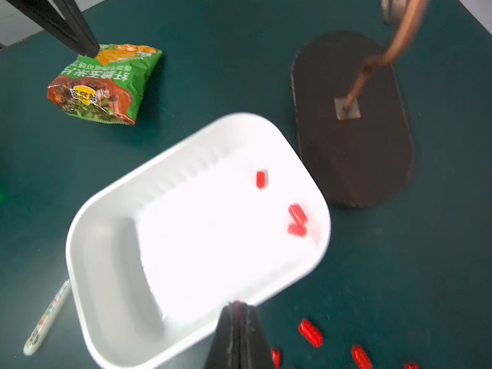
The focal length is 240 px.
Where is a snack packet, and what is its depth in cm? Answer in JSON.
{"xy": [97, 91], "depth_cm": 31.2}
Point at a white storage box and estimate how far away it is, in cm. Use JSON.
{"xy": [181, 243], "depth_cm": 29.9}
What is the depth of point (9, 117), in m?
0.408
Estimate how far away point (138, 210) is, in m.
0.304
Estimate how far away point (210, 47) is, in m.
0.390
